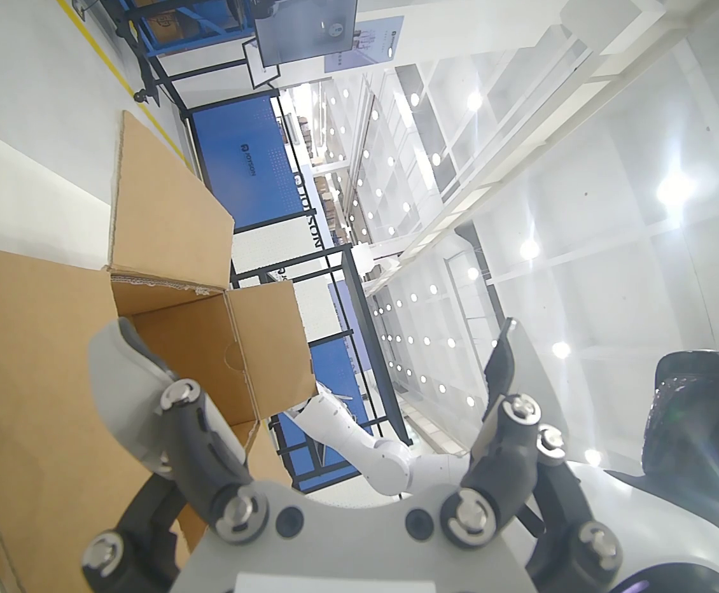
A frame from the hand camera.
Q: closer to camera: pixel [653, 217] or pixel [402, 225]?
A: Pixel [653, 217]
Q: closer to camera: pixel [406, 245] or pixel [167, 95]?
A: Pixel [167, 95]
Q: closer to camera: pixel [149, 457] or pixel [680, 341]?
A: Pixel [149, 457]
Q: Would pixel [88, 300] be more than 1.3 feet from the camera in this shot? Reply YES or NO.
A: NO
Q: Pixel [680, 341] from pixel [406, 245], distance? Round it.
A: Approximately 14 feet
